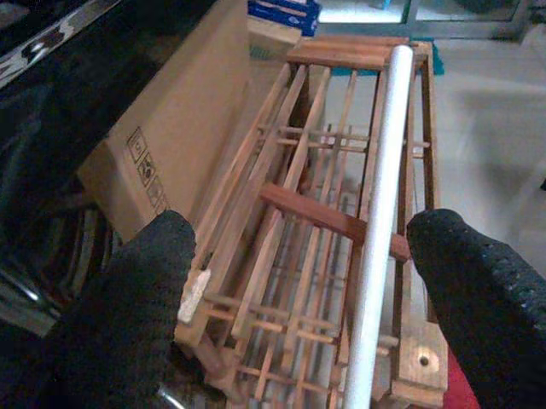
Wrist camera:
**Question:** What distance separates point column 525, row 284 from the camera?
A: 11.7cm
B: 6.3cm
**Answer:** B

**Question:** What is the Euclidean distance between point column 288, row 132 and point column 35, row 183?
A: 16.4cm
B: 7.6cm
C: 35.5cm
**Answer:** C

**Question:** How far does point column 525, row 284 sit from point column 275, row 129?
A: 21.8cm
B: 45.4cm
**Answer:** B

